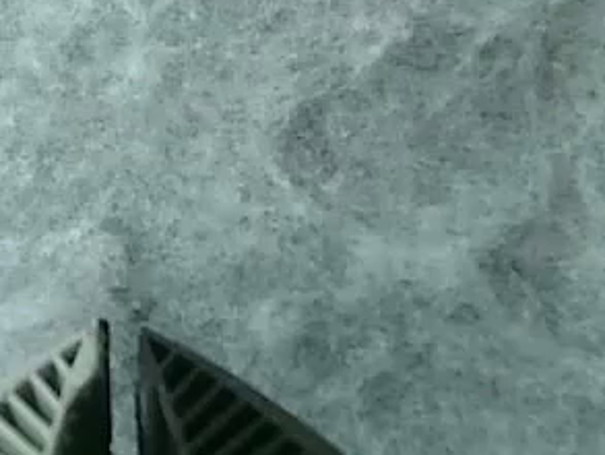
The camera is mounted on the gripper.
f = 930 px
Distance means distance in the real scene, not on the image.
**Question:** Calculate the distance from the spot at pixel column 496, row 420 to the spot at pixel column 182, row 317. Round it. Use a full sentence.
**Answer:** distance from the spot at pixel column 496, row 420 to the spot at pixel column 182, row 317 is roughly 5 cm

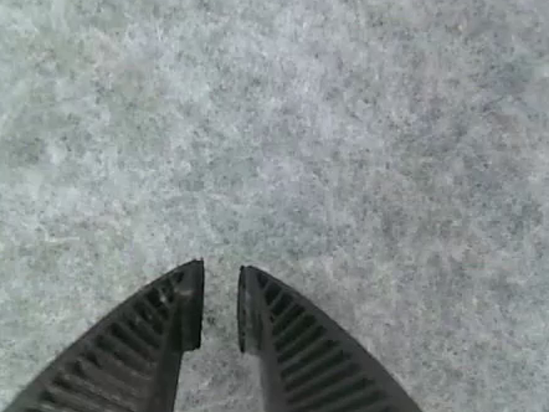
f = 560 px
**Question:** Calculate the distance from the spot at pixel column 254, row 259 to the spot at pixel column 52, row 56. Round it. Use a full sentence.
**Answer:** distance from the spot at pixel column 254, row 259 to the spot at pixel column 52, row 56 is roughly 7 cm

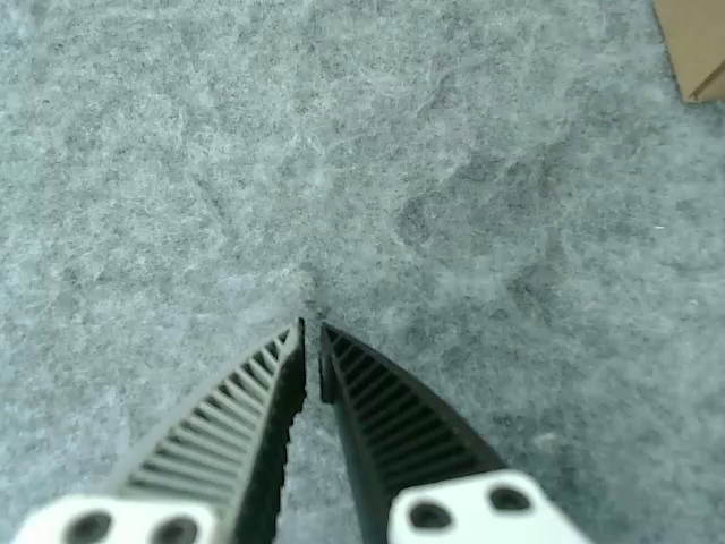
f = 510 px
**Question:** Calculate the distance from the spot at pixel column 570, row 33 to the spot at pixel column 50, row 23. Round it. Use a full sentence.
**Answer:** distance from the spot at pixel column 570, row 33 to the spot at pixel column 50, row 23 is roughly 18 cm

